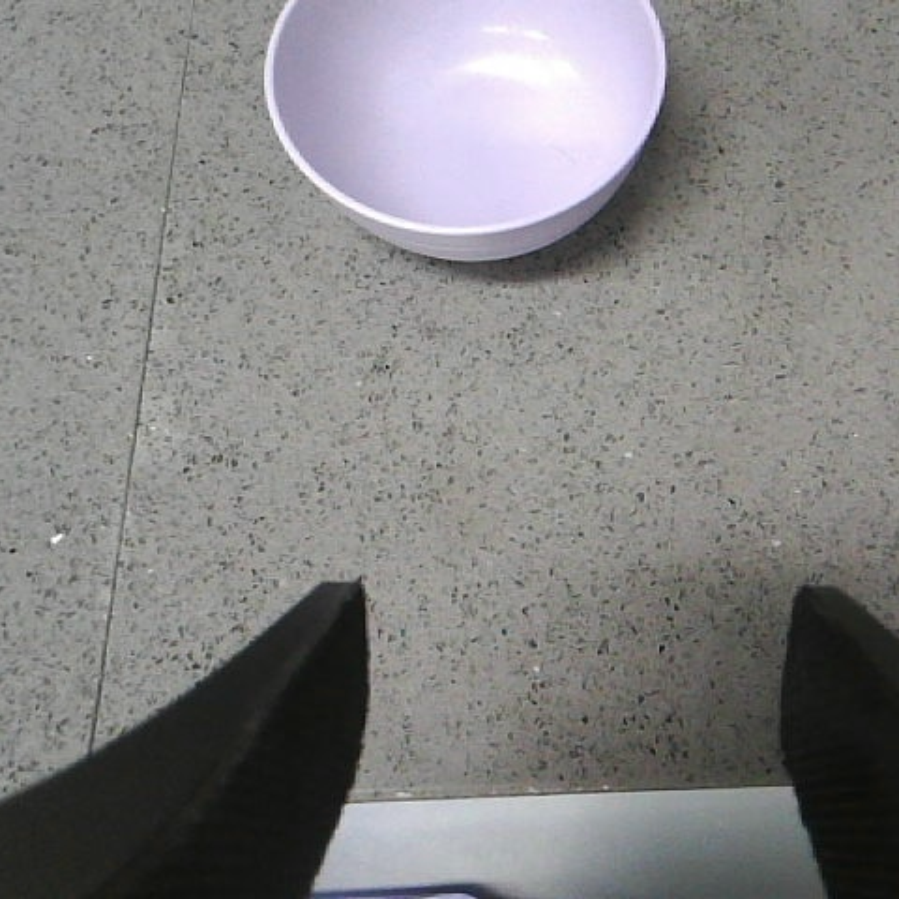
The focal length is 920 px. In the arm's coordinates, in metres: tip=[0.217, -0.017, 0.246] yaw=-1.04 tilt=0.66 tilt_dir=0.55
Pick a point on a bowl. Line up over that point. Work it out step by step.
Bowl: at (469, 130)
Going straight down, the gripper lands at: (580, 679)
Gap right in the picture ≈ -0.046 m
Gap up in the picture ≈ 0.204 m
Picture right, in the arm's axes = (cos(yaw), sin(yaw)) = (cos(-1.04), sin(-1.04)) = (0.506, -0.862)
Picture up, in the arm's axes = (-sin(yaw), cos(yaw)) = (0.862, 0.506)
Move = gap right * picture right + gap up * picture up = -0.046 * (0.506, -0.862) + 0.204 * (0.862, 0.506) = (0.153, 0.143) m
New position = tip + move = (0.217, -0.017) + (0.153, 0.143) = (0.370, 0.126) m
Length of the move = sqrt(0.153^2 + 0.143^2) = 0.209 m
Already lined up (within 0.02 m)? 0.209 >= 0.02, so no
